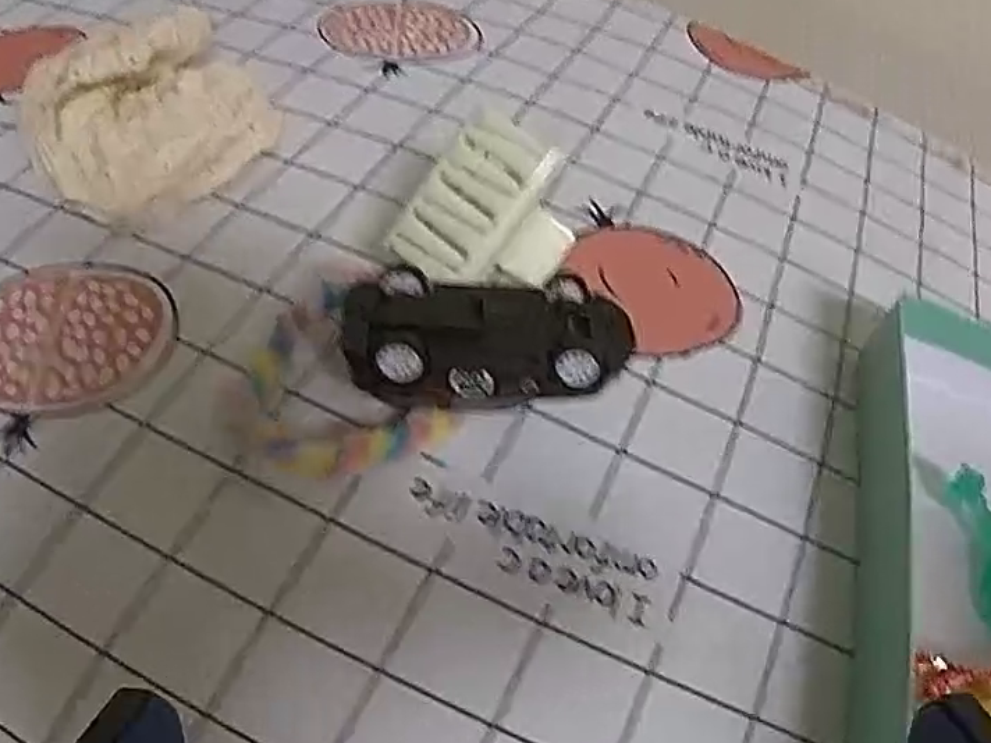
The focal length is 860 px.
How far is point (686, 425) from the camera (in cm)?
25.2
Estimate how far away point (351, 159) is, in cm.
29.1
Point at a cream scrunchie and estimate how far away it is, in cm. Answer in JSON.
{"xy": [130, 123], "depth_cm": 23.8}
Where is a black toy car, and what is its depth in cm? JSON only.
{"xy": [416, 342], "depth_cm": 20.2}
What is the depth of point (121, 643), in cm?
18.0
